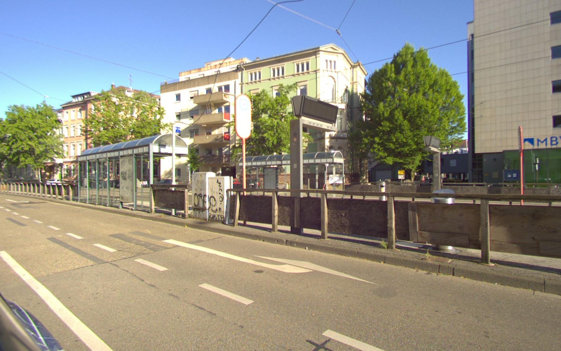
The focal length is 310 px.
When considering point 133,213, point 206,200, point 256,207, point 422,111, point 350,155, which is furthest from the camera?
point 350,155

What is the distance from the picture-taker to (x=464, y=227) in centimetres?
485

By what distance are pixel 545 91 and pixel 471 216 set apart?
35417 mm

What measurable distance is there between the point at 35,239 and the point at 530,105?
40.0 metres

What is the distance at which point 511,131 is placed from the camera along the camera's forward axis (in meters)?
32.1

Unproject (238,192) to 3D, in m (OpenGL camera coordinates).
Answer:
(-1.14, -0.46, -8.33)

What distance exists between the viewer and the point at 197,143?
138 ft

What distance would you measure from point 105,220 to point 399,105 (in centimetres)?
2676

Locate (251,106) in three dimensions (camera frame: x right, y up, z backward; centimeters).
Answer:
(-82, 189, -861)

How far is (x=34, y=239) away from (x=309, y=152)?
30579mm

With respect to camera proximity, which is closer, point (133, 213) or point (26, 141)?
point (133, 213)

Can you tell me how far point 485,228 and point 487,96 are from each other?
35781 millimetres

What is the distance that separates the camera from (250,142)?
33237mm

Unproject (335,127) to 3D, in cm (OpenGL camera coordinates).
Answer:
(148, 125, -821)

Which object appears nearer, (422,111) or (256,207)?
(256,207)

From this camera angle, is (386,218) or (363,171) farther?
(363,171)

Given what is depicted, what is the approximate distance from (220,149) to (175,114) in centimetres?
1006

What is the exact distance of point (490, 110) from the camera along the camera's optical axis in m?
33.2

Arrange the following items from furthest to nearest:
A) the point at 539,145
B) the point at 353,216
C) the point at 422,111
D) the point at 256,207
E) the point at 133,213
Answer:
the point at 539,145 → the point at 422,111 → the point at 133,213 → the point at 256,207 → the point at 353,216

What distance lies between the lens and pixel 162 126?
4425cm

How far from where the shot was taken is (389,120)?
29138 mm

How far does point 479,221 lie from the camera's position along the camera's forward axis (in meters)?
4.72

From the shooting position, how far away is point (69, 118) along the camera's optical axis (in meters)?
59.2
